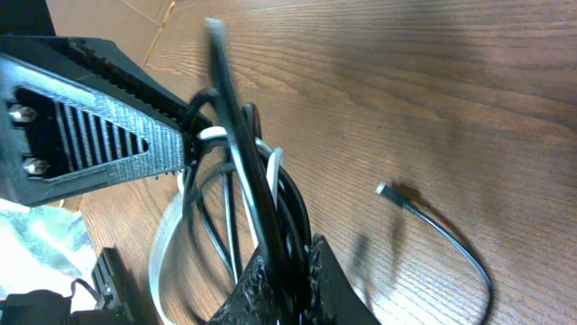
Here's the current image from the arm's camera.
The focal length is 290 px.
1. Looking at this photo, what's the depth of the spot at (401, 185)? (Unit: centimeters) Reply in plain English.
The z-distance from the camera to the spot at (401, 185) is 24.7cm.
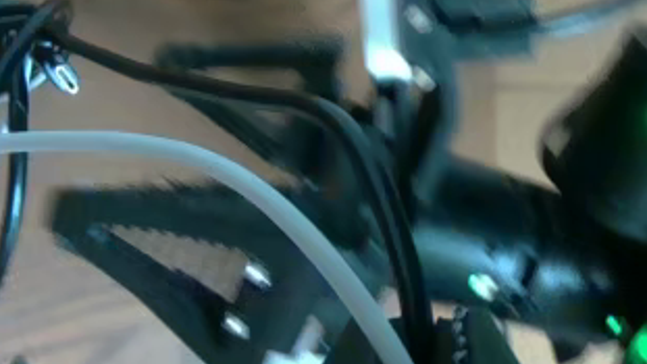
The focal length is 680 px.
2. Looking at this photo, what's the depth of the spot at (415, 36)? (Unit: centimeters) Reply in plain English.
The z-distance from the camera to the spot at (415, 36) is 19.9cm.
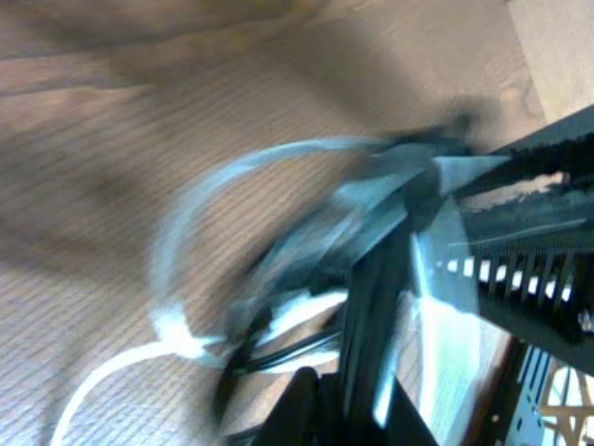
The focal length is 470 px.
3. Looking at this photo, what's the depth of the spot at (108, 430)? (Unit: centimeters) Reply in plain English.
The z-distance from the camera to the spot at (108, 430) is 21.2cm.
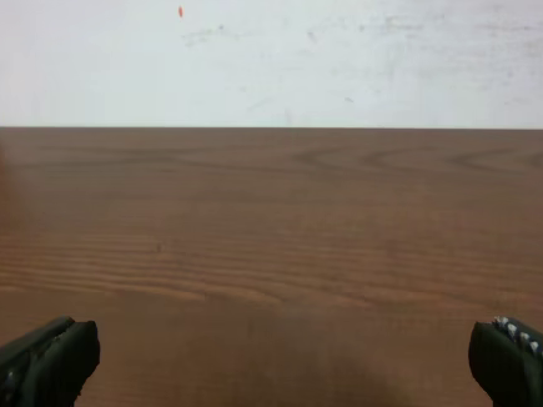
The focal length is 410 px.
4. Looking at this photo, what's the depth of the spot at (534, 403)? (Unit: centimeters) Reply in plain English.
The z-distance from the camera to the spot at (534, 403) is 7.0cm.
